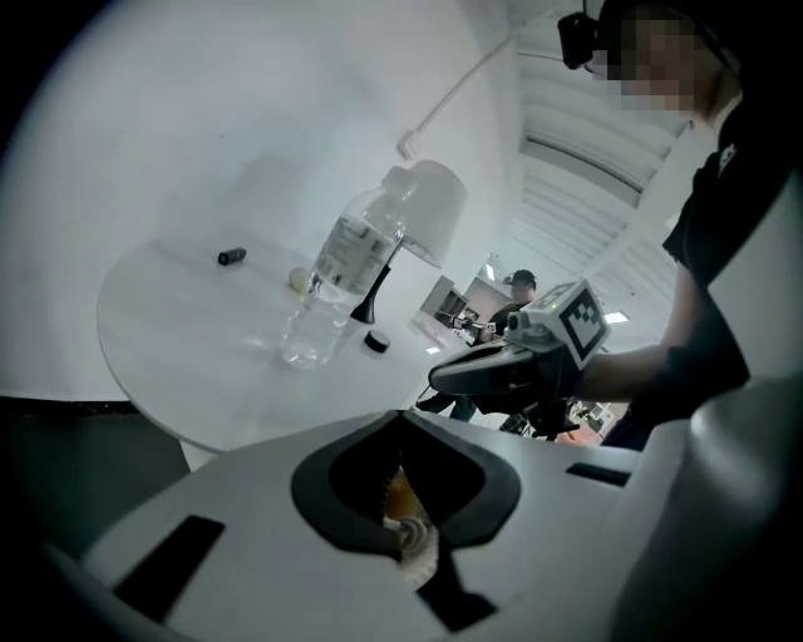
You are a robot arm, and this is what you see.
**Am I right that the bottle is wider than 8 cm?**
Nope.

